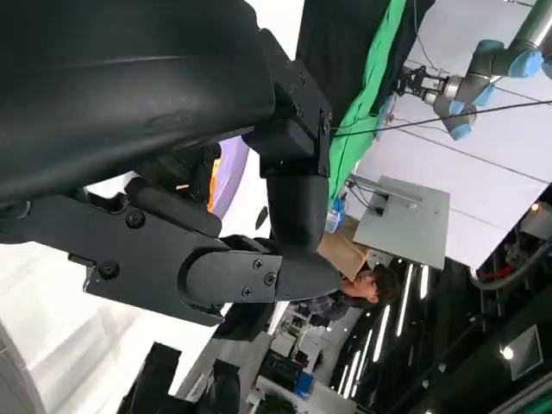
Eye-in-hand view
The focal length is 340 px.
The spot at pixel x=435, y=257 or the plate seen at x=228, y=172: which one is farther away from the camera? The spot at pixel x=435, y=257.
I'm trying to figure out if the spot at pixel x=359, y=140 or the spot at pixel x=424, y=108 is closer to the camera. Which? The spot at pixel x=359, y=140.
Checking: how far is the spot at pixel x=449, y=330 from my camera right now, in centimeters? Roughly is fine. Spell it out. Four hundred thirty centimetres.
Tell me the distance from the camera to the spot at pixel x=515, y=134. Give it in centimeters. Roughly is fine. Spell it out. One hundred seventy-eight centimetres.
